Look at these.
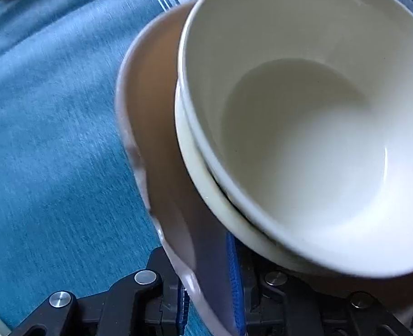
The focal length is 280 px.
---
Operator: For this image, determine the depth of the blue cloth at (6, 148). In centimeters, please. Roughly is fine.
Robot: about 14 cm
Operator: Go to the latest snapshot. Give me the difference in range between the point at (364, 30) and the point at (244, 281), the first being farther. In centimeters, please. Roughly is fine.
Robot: about 3 cm
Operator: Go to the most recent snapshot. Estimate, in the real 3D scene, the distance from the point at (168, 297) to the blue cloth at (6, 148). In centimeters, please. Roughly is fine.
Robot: about 14 cm
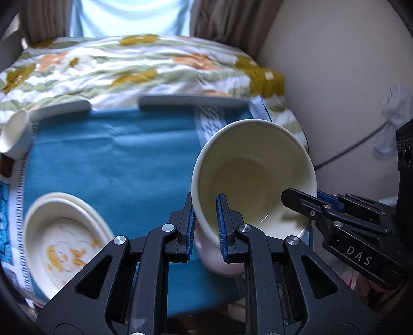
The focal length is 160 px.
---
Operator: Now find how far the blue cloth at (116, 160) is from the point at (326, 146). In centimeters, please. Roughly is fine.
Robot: about 95 cm
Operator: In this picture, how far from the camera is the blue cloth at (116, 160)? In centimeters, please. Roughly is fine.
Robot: about 24 cm
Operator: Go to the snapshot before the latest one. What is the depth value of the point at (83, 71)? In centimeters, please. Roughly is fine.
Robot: about 15 cm
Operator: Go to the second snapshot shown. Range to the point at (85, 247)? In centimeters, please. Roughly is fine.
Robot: about 14 cm
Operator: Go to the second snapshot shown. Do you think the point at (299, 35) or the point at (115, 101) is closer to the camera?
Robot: the point at (115, 101)
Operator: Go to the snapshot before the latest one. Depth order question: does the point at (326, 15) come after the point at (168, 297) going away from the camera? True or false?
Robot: true
